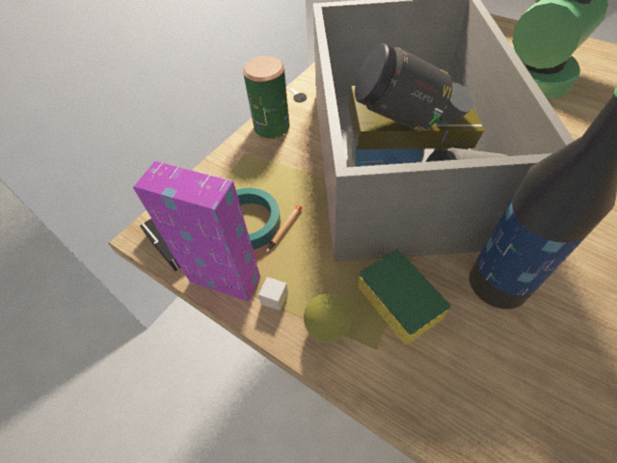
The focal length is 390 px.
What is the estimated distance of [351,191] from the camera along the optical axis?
1.396ft

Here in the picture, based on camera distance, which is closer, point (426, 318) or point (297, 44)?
point (426, 318)

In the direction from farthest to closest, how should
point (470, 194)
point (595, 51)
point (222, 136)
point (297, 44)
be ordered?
1. point (297, 44)
2. point (222, 136)
3. point (595, 51)
4. point (470, 194)

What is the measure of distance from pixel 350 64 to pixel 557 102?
1.283 ft

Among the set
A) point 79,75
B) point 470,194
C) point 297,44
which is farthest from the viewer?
point 297,44

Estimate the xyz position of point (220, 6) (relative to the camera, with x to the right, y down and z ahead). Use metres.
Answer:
(-0.210, -0.536, 0.932)

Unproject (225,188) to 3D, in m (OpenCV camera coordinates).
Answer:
(-0.079, -0.041, 0.372)

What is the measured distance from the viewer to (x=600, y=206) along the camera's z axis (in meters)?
0.337

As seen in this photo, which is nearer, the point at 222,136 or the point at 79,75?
the point at 79,75

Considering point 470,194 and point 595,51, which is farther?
point 595,51

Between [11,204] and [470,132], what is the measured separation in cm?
178.6

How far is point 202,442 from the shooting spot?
3.493ft

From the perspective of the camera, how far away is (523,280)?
0.434 metres

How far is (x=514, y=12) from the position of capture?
7.681ft

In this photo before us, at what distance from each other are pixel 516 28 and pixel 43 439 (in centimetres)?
149.1

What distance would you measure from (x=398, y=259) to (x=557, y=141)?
0.720 feet

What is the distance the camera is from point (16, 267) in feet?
4.656

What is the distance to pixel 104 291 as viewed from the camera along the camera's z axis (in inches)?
53.03

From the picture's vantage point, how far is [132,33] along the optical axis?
77.9 cm

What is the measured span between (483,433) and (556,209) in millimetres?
245

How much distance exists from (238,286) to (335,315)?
12.7cm

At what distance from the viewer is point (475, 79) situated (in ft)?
2.035

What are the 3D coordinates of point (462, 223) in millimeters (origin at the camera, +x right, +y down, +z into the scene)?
(191, -10, 486)
